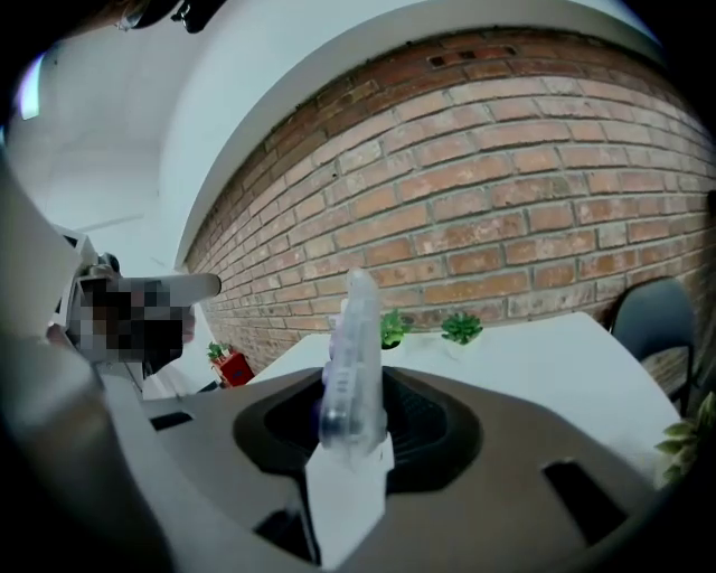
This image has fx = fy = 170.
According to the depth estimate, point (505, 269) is 27.2 centimeters from the camera.
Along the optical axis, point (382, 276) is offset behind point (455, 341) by 14.5 centimeters.
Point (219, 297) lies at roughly 93.5 centimeters from the camera.
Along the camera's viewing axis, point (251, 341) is 88.5 centimeters out.
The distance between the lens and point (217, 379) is 139.6 centimeters.
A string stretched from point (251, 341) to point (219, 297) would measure 38.4 centimeters.
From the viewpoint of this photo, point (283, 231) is 49.6 centimeters away.
